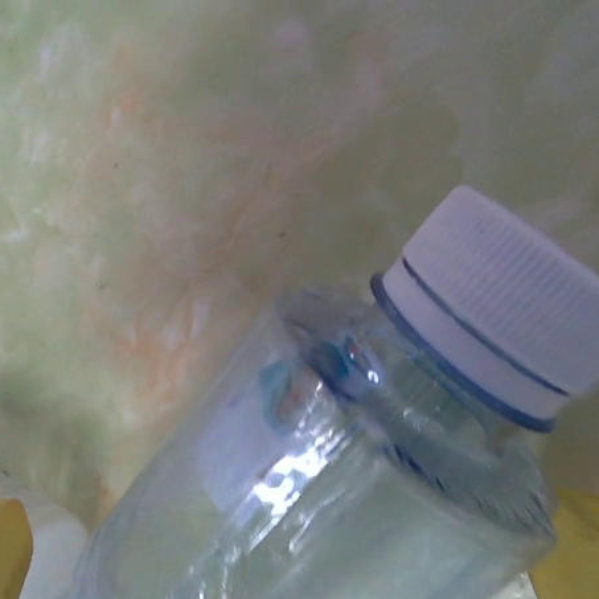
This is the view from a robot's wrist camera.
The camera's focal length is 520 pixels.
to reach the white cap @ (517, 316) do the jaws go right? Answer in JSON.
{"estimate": true}
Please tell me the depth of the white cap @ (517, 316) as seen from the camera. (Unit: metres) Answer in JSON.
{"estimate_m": 0.059}
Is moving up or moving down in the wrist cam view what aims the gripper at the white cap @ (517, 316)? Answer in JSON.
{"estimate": "up"}
